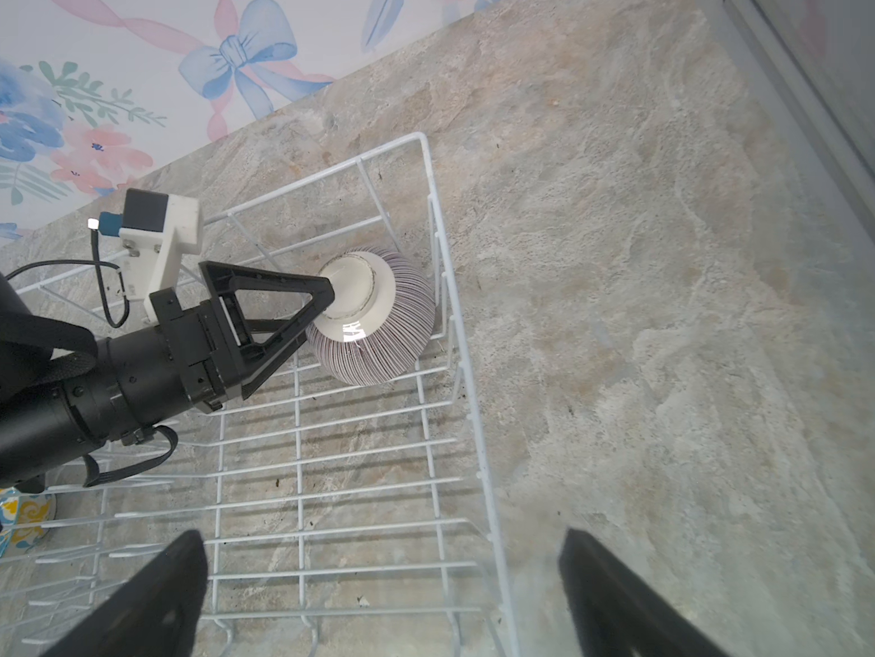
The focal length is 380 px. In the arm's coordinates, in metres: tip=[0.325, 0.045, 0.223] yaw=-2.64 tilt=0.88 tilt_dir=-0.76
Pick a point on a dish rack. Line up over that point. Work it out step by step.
Dish rack: pixel (329, 484)
Where the gripper would land: (476, 508)
Gap right in the picture ≈ -0.123 m
Gap up in the picture ≈ 0.017 m
Picture right, in the arm's axes = (cos(yaw), sin(yaw)) = (cos(-2.64), sin(-2.64)) = (-0.877, -0.481)
Picture up, in the arm's axes = (-sin(yaw), cos(yaw)) = (0.481, -0.877)
Move = gap right * picture right + gap up * picture up = -0.123 * (-0.877, -0.481) + 0.017 * (0.481, -0.877) = (0.116, 0.044) m
Goal = tip + move = (0.325, 0.045) + (0.116, 0.044) = (0.441, 0.089) m
Distance to move = sqrt(0.116^2 + 0.044^2) = 0.124 m
Lined up to begin with (within 0.02 m)? 0.124 >= 0.02, so no
